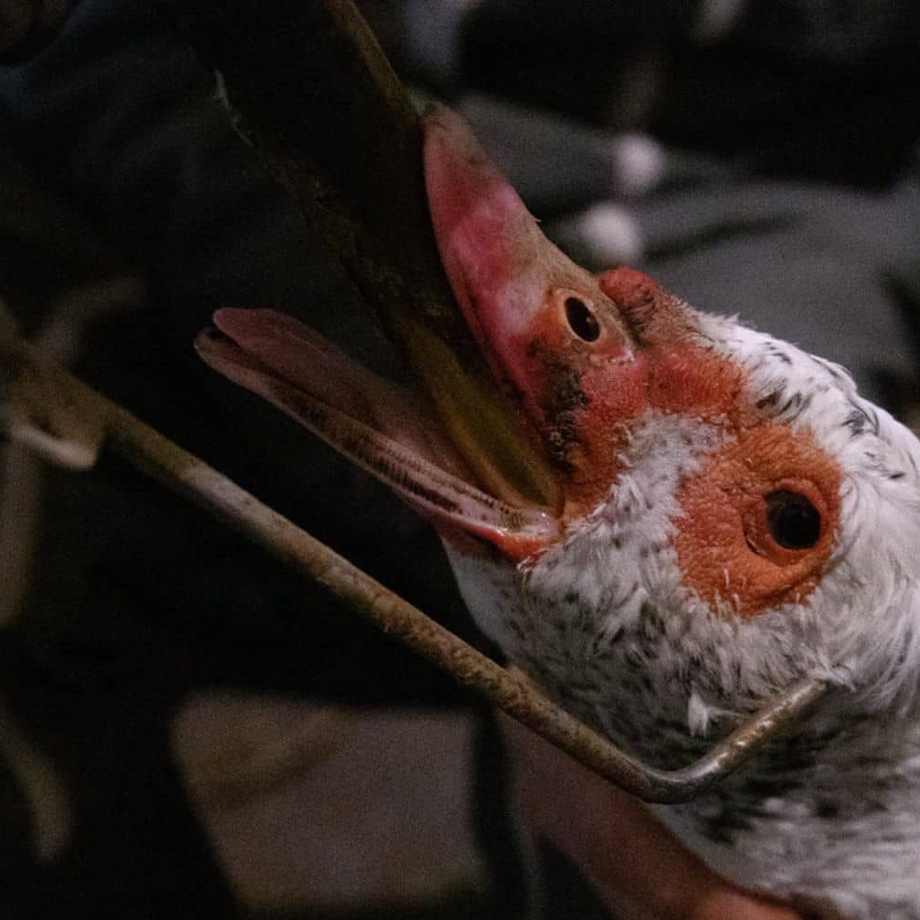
I want to know how far the metal rod at pixel (432, 634) is from the camera. approximately 263 mm
The metal rod at pixel (432, 634): how wide? approximately 6 mm
